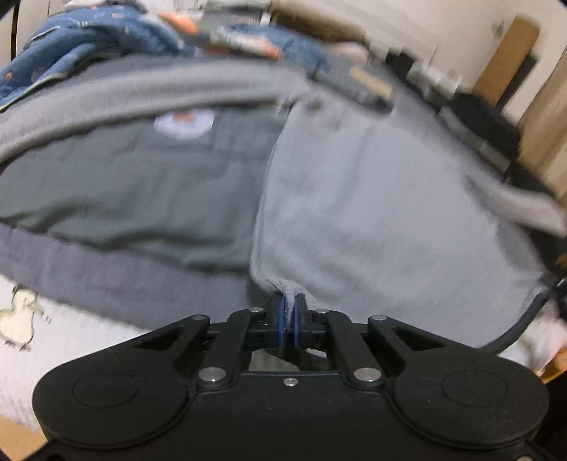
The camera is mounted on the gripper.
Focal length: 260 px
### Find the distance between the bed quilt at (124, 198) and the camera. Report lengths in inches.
6.9 in.

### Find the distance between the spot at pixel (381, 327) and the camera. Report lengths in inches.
3.5 in.

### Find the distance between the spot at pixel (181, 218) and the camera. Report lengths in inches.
7.4 in.

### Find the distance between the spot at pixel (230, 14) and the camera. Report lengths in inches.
42.6 in.

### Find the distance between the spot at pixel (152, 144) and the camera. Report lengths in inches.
8.7 in.

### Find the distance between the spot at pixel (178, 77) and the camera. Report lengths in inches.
11.5 in.

